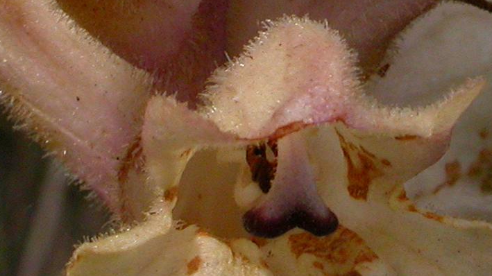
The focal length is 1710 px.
Give me the longest visible dimension of the pink-tinged petal at 283,125.
=> 14 mm
Tell me the distance from the camera to the white flower petal at 425,262.
Options: 21 mm | 39 mm | 73 mm
=> 73 mm
Any idea how far the white flower petal at 425,262 is from the pink-tinged petal at 283,125?
=> 10 mm
Guess how far the pink-tinged petal at 283,125 is from the lens.
Options: 103 mm | 68 mm
=> 68 mm
